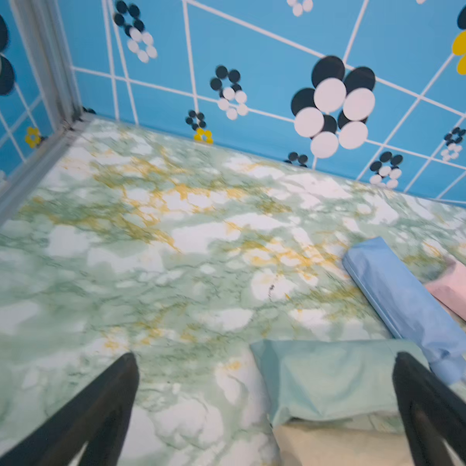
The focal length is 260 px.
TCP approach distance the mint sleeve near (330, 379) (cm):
9.3
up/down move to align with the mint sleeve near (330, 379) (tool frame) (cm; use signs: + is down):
14.8
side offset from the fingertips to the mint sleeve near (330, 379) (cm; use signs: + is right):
6.6
